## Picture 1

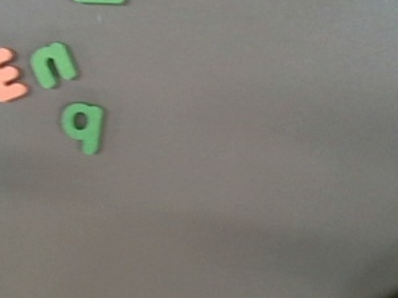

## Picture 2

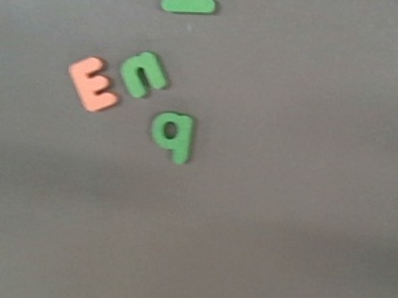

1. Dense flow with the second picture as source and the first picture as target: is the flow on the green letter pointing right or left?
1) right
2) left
2
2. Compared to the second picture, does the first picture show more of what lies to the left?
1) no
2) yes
1
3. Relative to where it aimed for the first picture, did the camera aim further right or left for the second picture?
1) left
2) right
1
